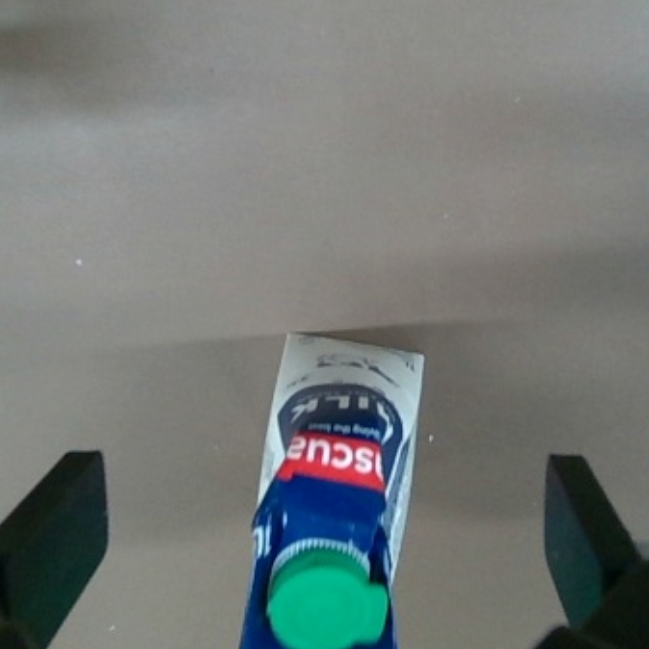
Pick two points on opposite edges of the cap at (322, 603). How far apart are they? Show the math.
Physical size ~ 3.6 cm
Edges: (268, 603), (388, 603)
Size in pixels = 388 - 268 = 120 px
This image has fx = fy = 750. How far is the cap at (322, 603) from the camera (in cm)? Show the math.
Depth = focal length * physical size / size in pixels = 750 * 3.6 / 120 = 22.5 cm
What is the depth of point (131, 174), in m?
0.39
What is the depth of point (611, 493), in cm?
42.5
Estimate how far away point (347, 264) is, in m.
0.40
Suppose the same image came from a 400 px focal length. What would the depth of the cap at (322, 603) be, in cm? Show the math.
Depth = focal length * physical size / size in pixels = 400 * 3.6 / 120 = 12.0 cm
